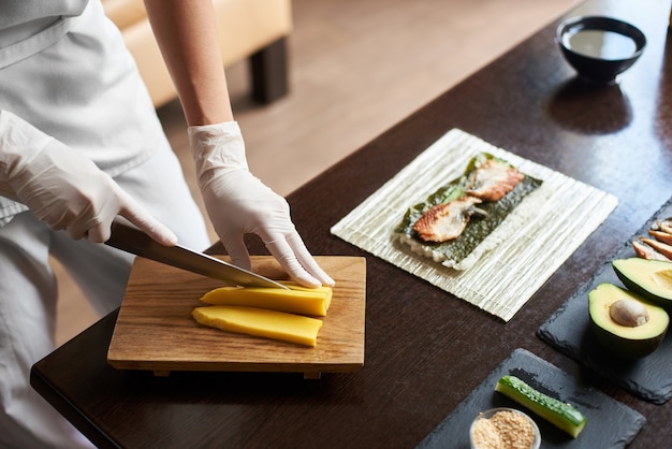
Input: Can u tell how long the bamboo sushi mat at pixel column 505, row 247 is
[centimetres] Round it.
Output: 27
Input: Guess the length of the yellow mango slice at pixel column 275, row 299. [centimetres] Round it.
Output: 12
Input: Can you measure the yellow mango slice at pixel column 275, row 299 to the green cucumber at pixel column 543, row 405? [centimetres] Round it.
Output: 27
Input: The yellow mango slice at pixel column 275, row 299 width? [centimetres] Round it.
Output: 2
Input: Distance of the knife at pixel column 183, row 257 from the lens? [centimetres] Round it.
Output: 117
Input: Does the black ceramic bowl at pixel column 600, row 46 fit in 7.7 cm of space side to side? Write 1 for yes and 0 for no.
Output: 0
